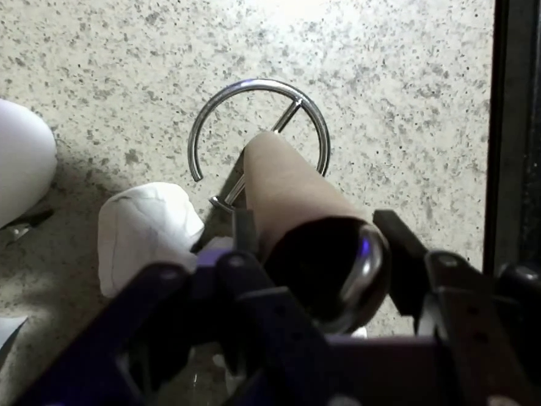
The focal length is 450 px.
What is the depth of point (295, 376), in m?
0.07
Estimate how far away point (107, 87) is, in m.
0.41
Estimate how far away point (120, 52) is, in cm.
40.4
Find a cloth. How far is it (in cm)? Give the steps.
Position in the image: (151, 226)
Edge pixels: (97, 250), (198, 217)
Span in pixels = sqrt((198 - 97)^2 + (250 - 217)^2) = 106 px
True span: about 9.9 cm
Depth = focal length * true span / span in pixels = 450 * 9.9 / 106 = 42.0 cm
